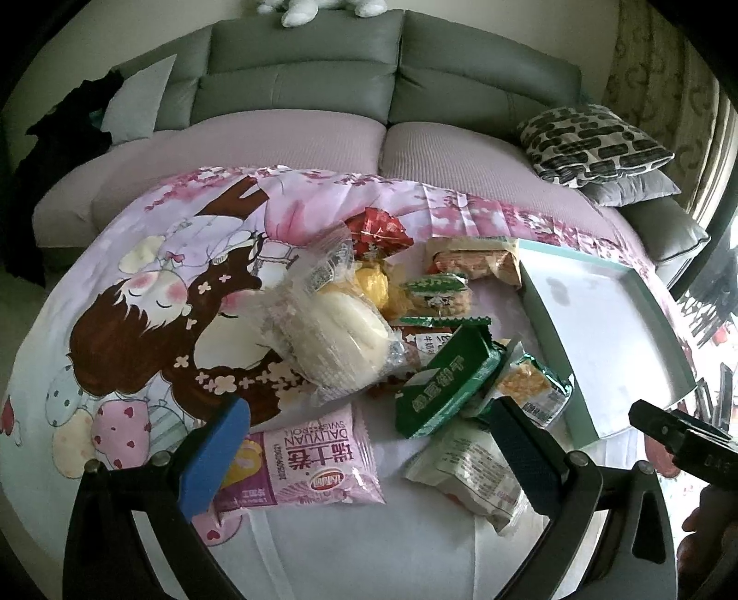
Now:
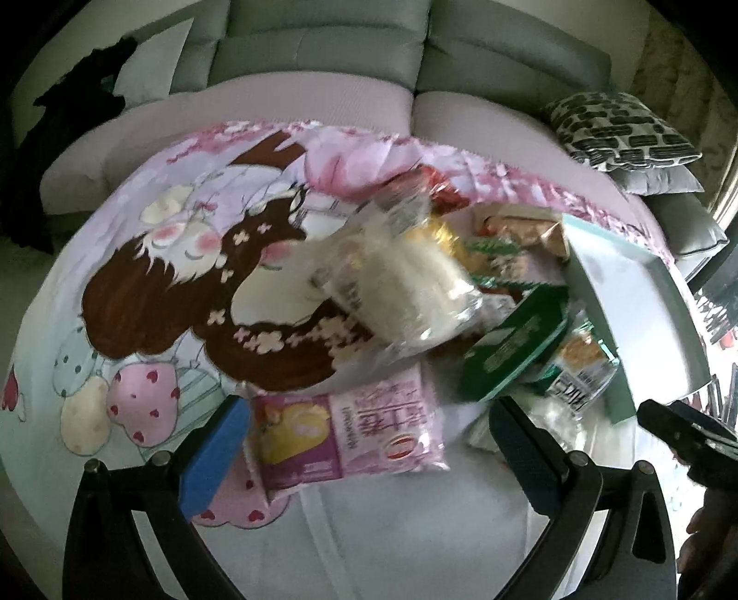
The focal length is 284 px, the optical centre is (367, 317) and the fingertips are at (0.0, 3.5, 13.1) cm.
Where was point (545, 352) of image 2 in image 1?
[483, 387]
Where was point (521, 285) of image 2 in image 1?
[460, 321]
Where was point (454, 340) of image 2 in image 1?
[385, 381]
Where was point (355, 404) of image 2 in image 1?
[284, 441]
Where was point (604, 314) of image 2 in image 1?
[560, 340]
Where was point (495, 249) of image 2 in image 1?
[436, 287]
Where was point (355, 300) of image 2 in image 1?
[289, 349]
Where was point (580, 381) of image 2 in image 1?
[527, 413]
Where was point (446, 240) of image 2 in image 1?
[379, 285]
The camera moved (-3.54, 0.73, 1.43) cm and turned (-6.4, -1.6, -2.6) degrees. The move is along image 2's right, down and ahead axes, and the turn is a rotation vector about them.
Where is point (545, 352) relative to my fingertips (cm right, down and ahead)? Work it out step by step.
Same point in image 1: (483, 387)
Lens distortion: too large to triangulate
Depth by eye: about 15.0 cm
Right of the camera: about 11.0 cm
Down from the camera: about 2.1 cm
From the fingertips = (right, down, depth) - fingertips = (11.0, 2.1, 15.0) - (0.0, 3.5, 13.1) = (11.0, -1.4, 1.9) cm
Between the fingers? no
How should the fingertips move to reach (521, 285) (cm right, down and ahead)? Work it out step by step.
Same point in image 1: (460, 321)
Lens distortion: too large to triangulate
Depth by eye: about 17.3 cm
Right of the camera: about 10.5 cm
Down from the camera: about -2.3 cm
From the fingertips = (right, down, depth) - fingertips = (10.5, -2.3, 17.3) - (0.0, 3.5, 13.1) = (10.5, -5.8, 4.2) cm
Between the fingers? no
